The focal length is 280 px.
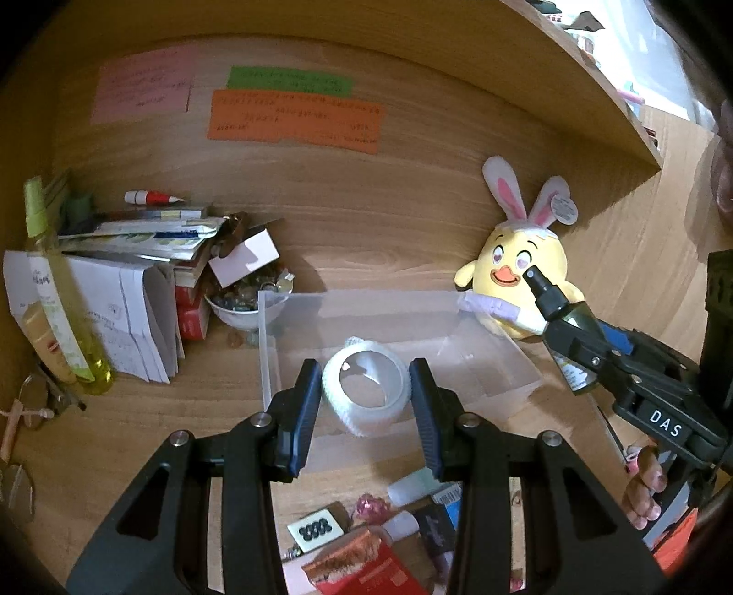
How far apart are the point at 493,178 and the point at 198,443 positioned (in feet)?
1.476

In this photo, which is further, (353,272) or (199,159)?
(353,272)

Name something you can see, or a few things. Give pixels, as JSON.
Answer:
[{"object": "white tape roll", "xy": [361, 412]}, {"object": "clear plastic box", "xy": [265, 347]}, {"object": "tall yellow-green bottle", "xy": [60, 293]}]

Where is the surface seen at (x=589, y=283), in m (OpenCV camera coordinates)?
(0.352, -0.019, 0.340)

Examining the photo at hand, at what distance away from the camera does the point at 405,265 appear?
0.438m

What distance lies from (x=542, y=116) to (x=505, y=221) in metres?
0.194

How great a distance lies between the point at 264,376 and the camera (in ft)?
0.601

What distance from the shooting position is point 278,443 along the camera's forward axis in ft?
0.226

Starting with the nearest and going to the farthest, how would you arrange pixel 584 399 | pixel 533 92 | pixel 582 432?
pixel 533 92
pixel 582 432
pixel 584 399

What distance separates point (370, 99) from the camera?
28.1 centimetres

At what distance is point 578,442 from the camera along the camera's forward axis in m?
0.247

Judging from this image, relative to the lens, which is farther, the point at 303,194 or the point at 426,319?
the point at 426,319

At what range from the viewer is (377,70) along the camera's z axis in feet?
0.847

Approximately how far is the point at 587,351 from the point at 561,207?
343 millimetres

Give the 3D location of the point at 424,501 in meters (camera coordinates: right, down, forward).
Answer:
(0.050, 0.176, 0.189)

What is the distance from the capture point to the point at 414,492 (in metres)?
0.188

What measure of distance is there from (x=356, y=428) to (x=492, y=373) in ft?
0.845

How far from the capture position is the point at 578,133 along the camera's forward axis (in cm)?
30.3
